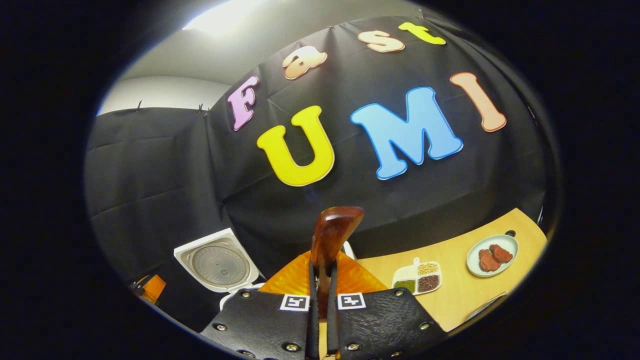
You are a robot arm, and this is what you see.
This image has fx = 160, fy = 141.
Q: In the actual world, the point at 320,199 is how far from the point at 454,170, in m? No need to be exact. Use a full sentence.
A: The estimated distance from the point at 454,170 to the point at 320,199 is 0.57m.
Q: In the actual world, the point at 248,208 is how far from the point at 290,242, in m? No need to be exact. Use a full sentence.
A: The estimated distance from the point at 290,242 to the point at 248,208 is 0.32m.
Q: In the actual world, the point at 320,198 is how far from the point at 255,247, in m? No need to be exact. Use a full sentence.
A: The estimated distance from the point at 255,247 to the point at 320,198 is 0.60m.
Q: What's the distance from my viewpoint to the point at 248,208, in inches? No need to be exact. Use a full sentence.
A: The depth of the point at 248,208 is 33in.
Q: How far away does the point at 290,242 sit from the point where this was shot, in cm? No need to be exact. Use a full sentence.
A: The estimated depth of the point at 290,242 from the camera is 77cm.
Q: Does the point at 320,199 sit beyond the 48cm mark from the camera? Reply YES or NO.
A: YES
